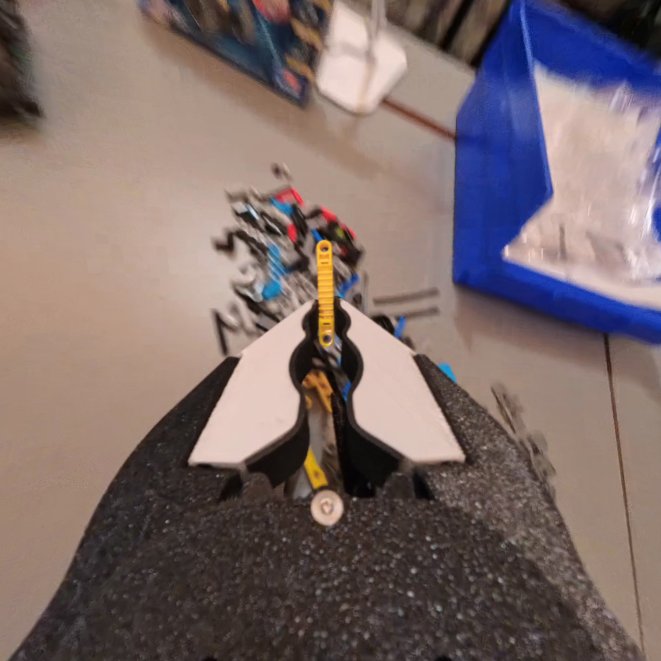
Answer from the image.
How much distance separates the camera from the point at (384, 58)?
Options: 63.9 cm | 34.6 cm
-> 34.6 cm
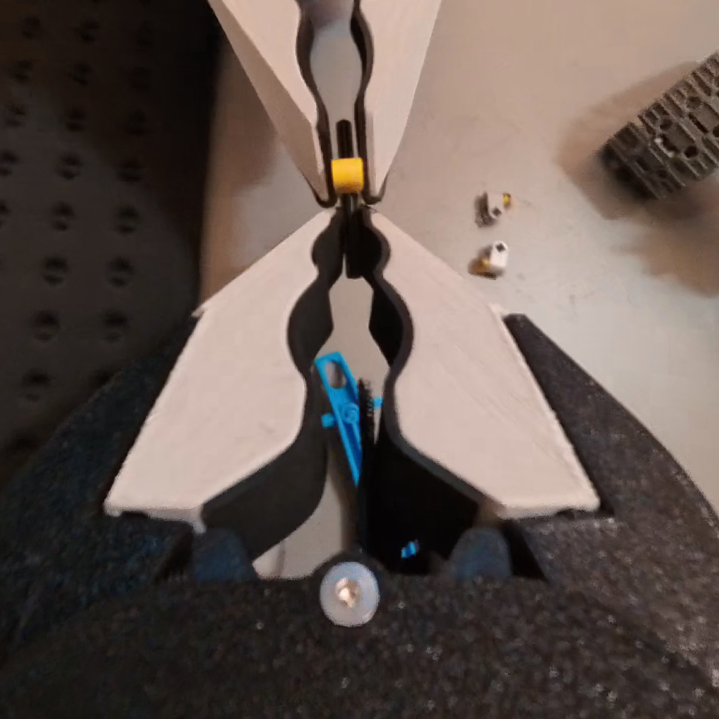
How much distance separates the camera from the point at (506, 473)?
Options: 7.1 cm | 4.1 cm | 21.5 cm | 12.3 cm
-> 7.1 cm
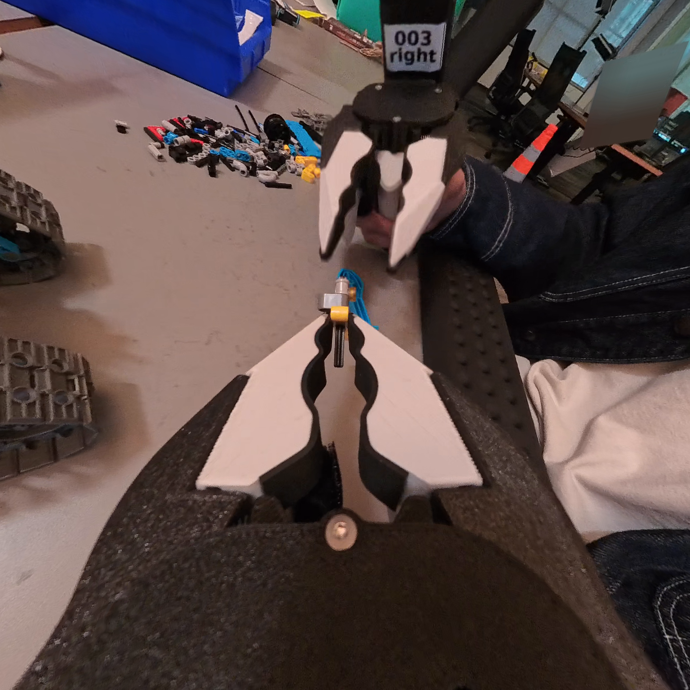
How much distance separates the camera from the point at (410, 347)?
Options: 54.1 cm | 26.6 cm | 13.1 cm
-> 26.6 cm
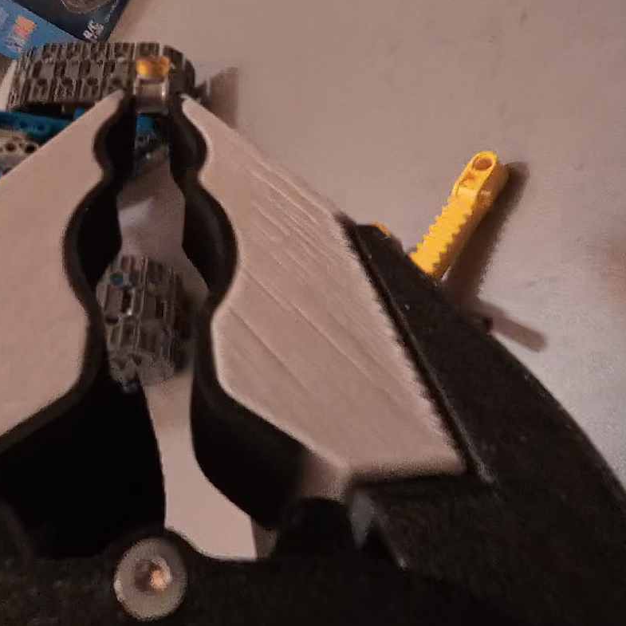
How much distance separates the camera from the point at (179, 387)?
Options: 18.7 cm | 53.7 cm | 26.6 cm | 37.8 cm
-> 26.6 cm
